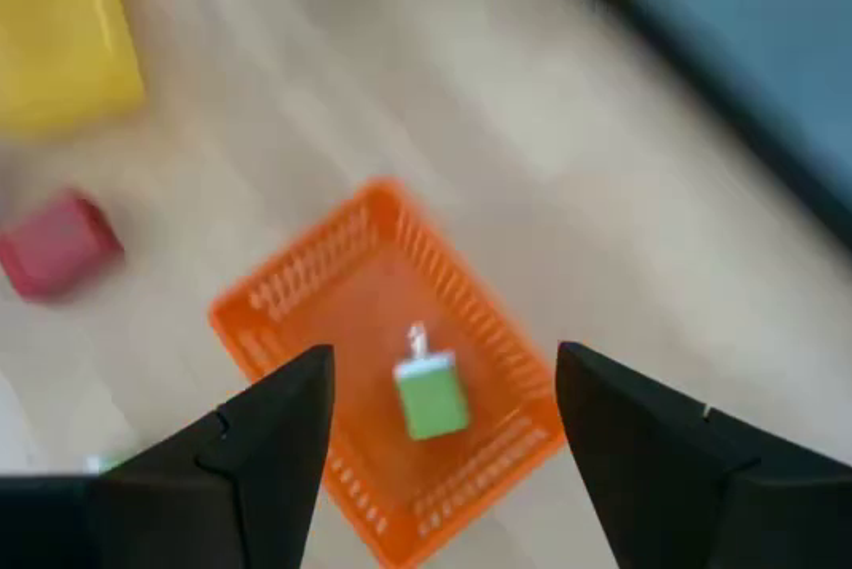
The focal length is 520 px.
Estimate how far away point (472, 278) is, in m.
0.250
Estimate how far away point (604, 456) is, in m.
0.085
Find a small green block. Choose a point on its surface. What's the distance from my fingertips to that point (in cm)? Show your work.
Where the fingertips would meet: pixel (452, 367), depth ≈ 10.9 cm
Small green block: pixel (430, 392), depth ≈ 26.1 cm
Ahead = object depth - fingertip depth = 26.1 - 10.9 = 15.2 cm
Right of the fingertips ≈ 0.4 cm
Down from the fingertips ≈ 3.9 cm
Straight-line distance = √(ahead² + right² + down²) = √(15.2² + 0.4² + 3.9²) = 15.7 cm
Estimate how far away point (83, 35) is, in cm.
35.4
